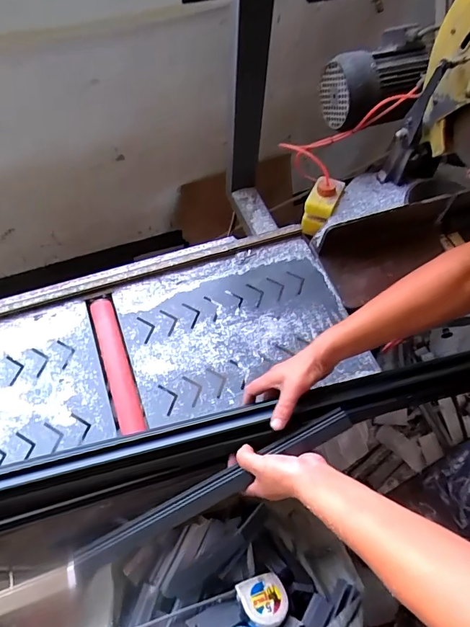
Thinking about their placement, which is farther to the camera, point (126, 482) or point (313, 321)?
point (313, 321)

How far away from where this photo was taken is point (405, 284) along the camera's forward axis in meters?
0.537

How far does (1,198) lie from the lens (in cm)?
112.2

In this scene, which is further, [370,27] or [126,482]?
[370,27]

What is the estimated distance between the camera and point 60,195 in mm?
1175

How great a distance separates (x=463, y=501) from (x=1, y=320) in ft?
2.655

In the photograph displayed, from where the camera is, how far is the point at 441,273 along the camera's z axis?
0.508m

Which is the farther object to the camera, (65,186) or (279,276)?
(65,186)

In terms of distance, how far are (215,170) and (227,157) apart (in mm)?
54

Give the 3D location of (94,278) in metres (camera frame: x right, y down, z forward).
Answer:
(-0.273, -0.068, 0.835)

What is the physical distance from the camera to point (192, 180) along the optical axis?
1293 mm

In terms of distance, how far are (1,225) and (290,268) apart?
0.859 metres

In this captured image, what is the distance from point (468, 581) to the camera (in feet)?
1.101

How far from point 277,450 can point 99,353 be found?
375 millimetres

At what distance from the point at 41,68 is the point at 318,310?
0.738 meters

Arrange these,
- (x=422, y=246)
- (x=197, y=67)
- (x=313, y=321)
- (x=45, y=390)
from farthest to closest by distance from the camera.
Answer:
(x=197, y=67) > (x=422, y=246) > (x=313, y=321) > (x=45, y=390)

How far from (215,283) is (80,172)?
0.581m

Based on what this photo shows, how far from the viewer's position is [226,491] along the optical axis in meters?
0.541

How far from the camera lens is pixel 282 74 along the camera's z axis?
1031 mm

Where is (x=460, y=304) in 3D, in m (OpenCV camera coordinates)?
(0.265, -0.011, 0.502)

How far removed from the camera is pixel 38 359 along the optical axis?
74.6 centimetres

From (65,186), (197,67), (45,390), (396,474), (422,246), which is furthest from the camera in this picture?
(396,474)

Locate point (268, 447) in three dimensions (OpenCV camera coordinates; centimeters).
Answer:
(4.4, 17.7, 56.6)
